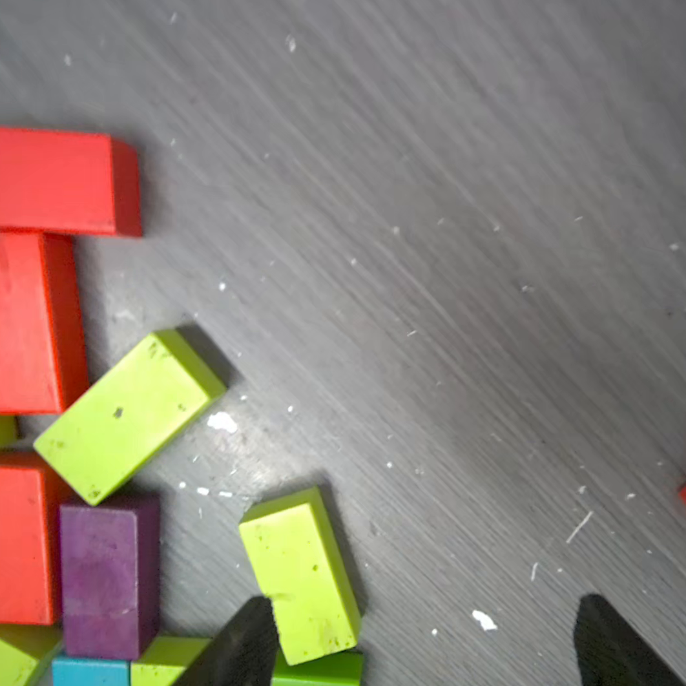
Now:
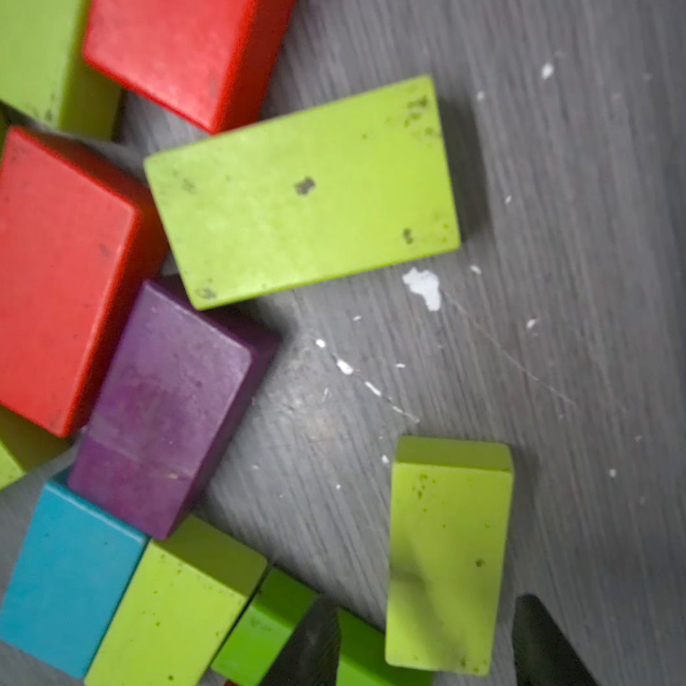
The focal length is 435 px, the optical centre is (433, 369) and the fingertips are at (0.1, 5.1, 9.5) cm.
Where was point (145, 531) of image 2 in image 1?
[124, 658]
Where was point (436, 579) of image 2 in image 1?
[294, 590]
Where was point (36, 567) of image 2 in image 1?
out of view
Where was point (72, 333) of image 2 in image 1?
[32, 557]
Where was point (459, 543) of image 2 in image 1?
[298, 560]
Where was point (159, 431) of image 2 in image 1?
[105, 587]
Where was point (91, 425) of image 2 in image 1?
[64, 607]
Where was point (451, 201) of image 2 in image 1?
[202, 375]
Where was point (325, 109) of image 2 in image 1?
[111, 372]
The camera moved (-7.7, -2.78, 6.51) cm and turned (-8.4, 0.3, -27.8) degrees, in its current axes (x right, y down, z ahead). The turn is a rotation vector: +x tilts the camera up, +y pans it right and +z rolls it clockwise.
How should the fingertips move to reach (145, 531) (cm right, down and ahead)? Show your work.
Same point in image 1: (124, 658)
Lens distortion: small, but non-square pixels can throw off triangulation
Depth by eye ≈ 11.7 cm
Right of the camera ≈ -7.8 cm
Down from the camera ≈ 4.1 cm
Offset = (right, down, depth) - fingertips = (-7.8, 4.1, 11.7) - (0.1, 5.1, 9.5) = (-7.9, -1.0, 2.2) cm
If I closed now, would that point be between the fingertips? no
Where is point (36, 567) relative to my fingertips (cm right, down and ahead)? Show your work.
Same point in image 1: out of view, so can't triangulate
Depth by eye ≈ 12.3 cm
Right of the camera ≈ -11.3 cm
Down from the camera ≈ 5.3 cm
Offset = (right, down, depth) - fingertips = (-11.3, 5.3, 12.3) - (0.1, 5.1, 9.5) = (-11.4, 0.2, 2.8) cm
If I closed now, would that point be between the fingertips? no
